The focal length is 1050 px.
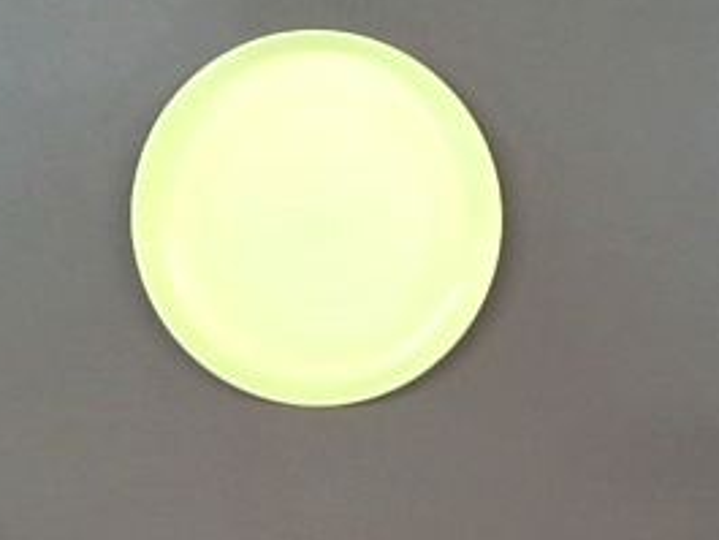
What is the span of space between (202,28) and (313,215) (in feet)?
0.354

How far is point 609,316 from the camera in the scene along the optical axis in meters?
0.548

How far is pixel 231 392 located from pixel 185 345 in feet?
0.123

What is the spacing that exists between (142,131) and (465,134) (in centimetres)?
16.5

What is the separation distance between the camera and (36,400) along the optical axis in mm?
567

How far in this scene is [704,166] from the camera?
0.539 m

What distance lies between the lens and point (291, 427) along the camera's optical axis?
1.842 feet

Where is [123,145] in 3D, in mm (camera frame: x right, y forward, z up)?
(-121, 553, 63)

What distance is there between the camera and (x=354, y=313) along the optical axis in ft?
1.800

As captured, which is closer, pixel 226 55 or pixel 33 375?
pixel 226 55

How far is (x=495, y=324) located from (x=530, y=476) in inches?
3.34

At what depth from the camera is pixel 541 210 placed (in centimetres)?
54.5

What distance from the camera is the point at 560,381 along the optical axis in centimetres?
55.2

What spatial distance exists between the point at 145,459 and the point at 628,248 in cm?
28.0

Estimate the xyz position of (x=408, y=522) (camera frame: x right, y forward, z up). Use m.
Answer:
(0.027, 0.563, -0.138)

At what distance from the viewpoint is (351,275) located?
547 mm

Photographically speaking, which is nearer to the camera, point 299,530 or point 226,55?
point 226,55

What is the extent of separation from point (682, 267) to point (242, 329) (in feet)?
0.751

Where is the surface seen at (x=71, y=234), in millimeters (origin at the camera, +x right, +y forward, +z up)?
(-151, 558, 17)

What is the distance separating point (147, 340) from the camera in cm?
56.1
